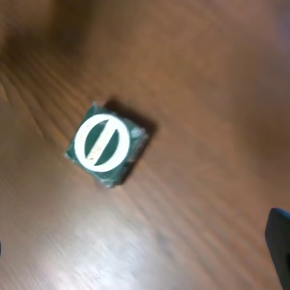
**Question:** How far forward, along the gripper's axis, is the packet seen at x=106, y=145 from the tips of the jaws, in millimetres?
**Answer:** Looks like 157mm.

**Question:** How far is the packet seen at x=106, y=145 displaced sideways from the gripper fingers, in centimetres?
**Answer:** From here, 1.9cm left.

